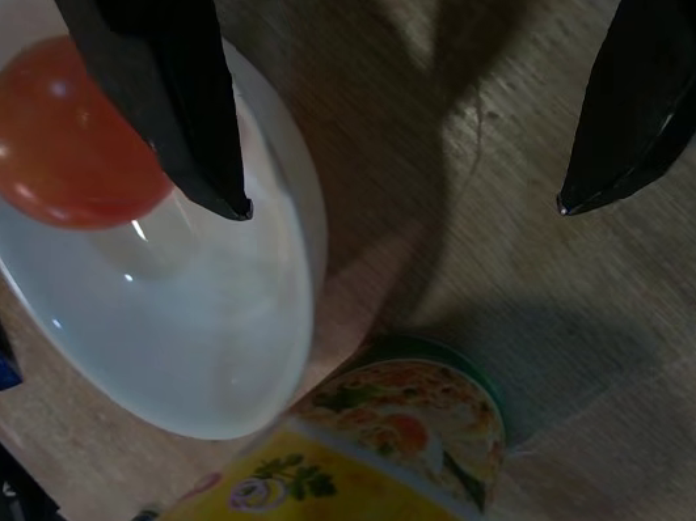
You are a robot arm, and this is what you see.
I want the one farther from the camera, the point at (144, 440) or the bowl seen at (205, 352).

point at (144, 440)

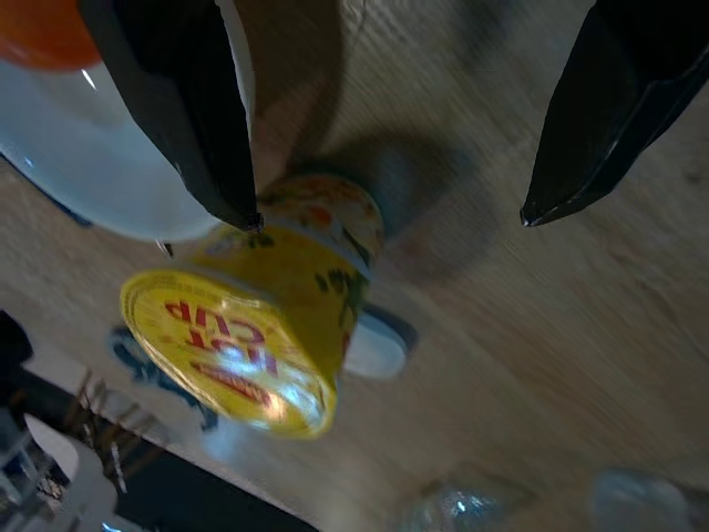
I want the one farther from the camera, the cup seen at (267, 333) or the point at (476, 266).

point at (476, 266)

